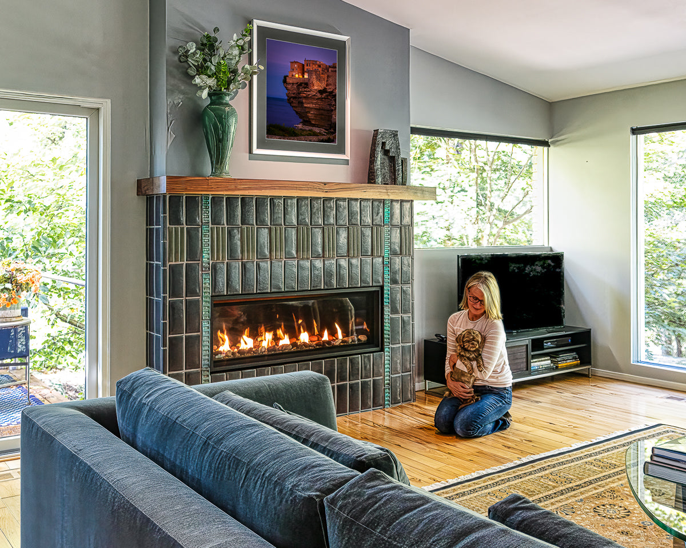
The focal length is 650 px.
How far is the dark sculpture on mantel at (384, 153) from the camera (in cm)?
463.3
